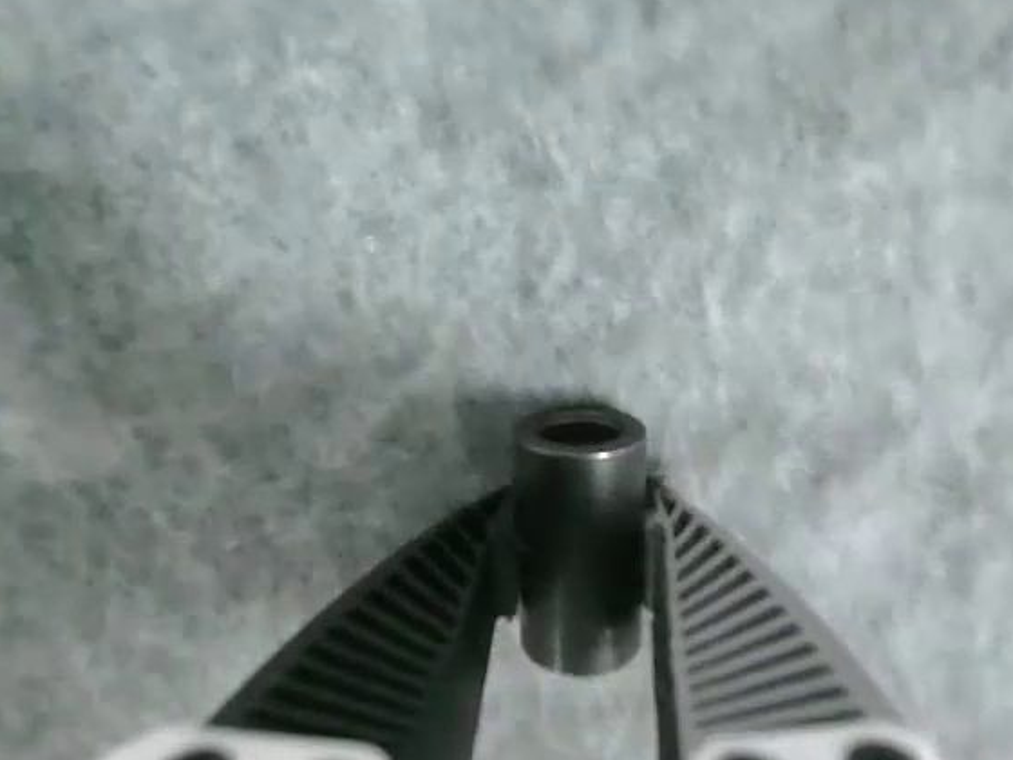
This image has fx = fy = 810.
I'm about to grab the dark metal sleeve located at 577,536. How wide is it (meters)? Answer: Roughly 0.018 meters.
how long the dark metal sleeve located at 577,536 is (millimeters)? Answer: Roughly 38 millimeters.
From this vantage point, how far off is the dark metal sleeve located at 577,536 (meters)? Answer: The camera is 0.106 meters from the dark metal sleeve located at 577,536.
